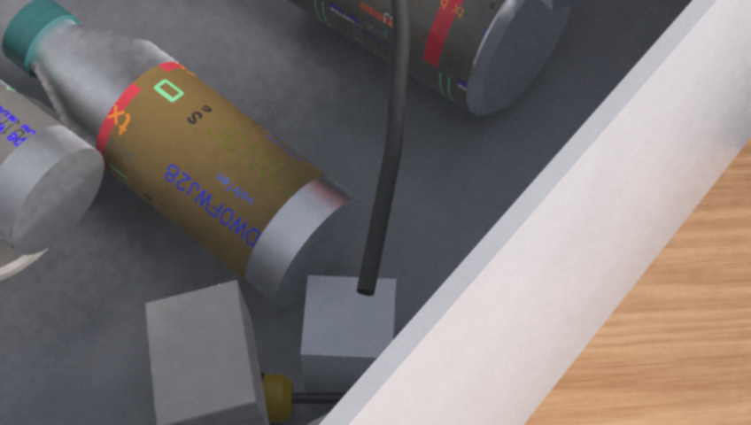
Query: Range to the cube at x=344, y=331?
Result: 47.2 centimeters.
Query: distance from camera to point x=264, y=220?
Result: 47.5 centimeters.
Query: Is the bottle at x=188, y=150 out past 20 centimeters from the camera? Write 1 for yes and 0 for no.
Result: 1
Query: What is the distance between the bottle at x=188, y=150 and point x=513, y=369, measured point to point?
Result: 14.9 centimeters.
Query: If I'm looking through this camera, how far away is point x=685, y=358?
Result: 50.4 centimeters.
